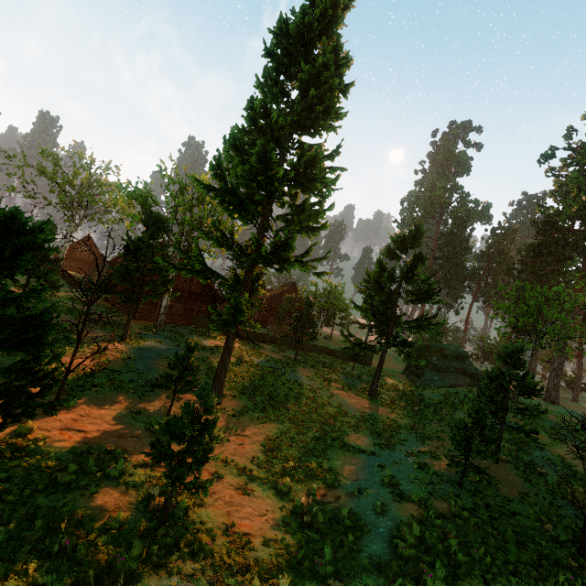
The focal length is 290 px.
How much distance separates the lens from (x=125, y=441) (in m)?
10.6

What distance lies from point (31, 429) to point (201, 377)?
31.3 feet

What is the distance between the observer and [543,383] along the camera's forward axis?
58.8 m

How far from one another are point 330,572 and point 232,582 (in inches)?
98.8

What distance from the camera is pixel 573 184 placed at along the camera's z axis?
32.0 metres

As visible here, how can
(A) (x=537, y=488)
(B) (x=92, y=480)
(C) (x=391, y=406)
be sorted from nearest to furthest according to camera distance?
(B) (x=92, y=480) < (A) (x=537, y=488) < (C) (x=391, y=406)

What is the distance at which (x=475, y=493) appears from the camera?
38.6ft

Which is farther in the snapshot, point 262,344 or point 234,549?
point 262,344

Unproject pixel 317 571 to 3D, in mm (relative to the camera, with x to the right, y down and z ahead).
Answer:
(588, 6761, 7105)

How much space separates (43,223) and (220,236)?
11579 millimetres

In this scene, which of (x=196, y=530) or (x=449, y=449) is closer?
(x=196, y=530)

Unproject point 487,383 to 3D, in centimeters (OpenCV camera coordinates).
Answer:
(1014, 470, 1527)

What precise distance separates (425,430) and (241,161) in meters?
19.6

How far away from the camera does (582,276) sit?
3269 cm

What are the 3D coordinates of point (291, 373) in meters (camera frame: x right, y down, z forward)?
(-0.11, 6.57, 24.02)

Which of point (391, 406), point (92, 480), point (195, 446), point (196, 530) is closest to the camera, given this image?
point (195, 446)

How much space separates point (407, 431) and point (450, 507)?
8.07 meters

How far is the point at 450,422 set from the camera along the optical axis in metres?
20.2

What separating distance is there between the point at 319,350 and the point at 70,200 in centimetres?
3590

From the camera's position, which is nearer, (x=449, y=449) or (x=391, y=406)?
(x=449, y=449)

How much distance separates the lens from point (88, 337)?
17.9 metres

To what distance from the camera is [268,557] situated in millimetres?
7438

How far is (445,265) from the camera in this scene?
63.0 metres
